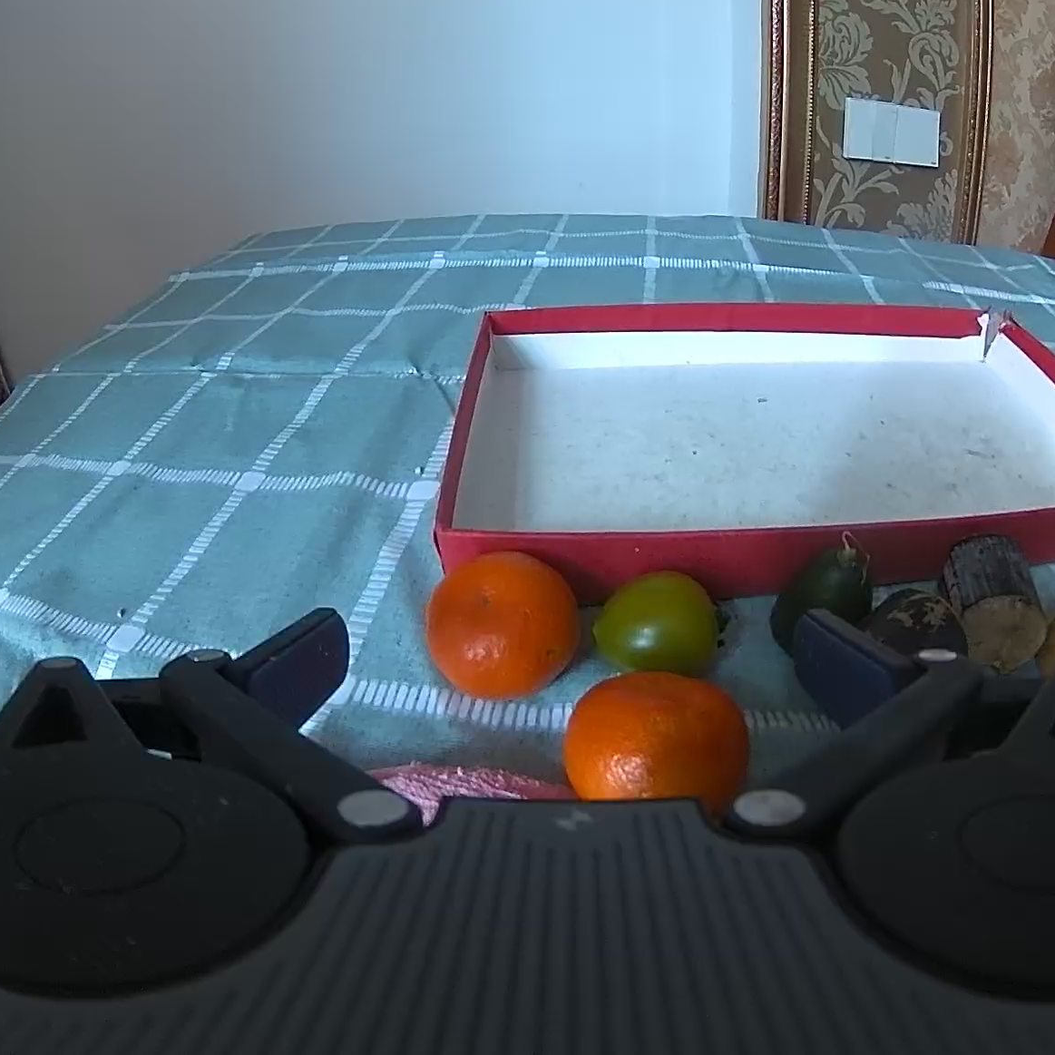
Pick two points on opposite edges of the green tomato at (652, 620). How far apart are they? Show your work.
True span ~ 3.6 cm
Edge pixels: (597, 616), (720, 627)
Apparent span = sqrt((720 - 597)**2 + (627 - 616)**2) = 123 px
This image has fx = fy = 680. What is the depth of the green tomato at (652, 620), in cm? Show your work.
Distance = focal length * true span / apparent span = 680 * 3.6 / 123 = 19.9 cm
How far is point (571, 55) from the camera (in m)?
0.81
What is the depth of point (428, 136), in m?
0.84
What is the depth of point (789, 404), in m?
0.33
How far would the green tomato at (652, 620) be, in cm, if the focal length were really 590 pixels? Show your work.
Distance = focal length * true span / apparent span = 590 * 3.6 / 123 = 17.3 cm
